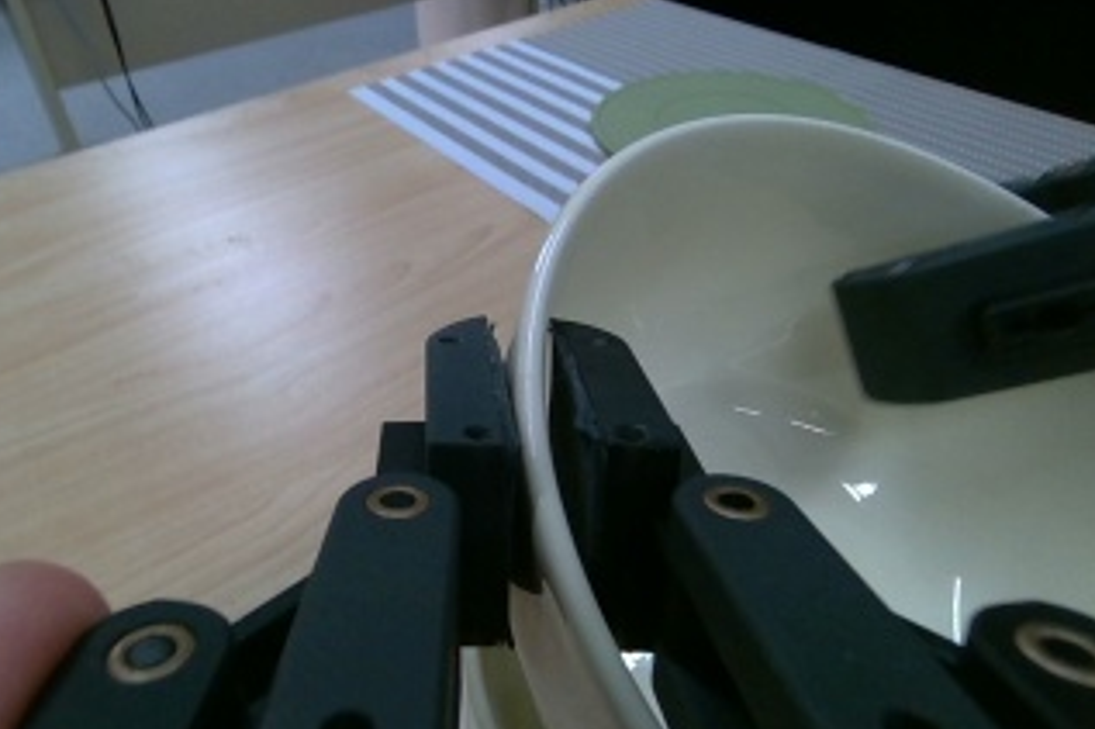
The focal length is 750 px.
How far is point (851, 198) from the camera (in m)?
0.161
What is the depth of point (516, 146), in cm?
44.7
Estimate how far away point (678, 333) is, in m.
0.170
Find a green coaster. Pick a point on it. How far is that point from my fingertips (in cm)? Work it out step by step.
Where the fingertips would meet: at (520, 392), depth ≈ 11.4 cm
Green coaster: at (678, 98), depth ≈ 47.6 cm
Ahead = object depth − fingertip depth = 47.6 − 11.4 = 36.2 cm
Right of the fingertips ≈ 13.2 cm
Down from the fingertips ≈ -16.3 cm
Distance = √(ahead² + right² + down²) = √(36.2² + 13.2² + (-16.3)²) = 41.8 cm
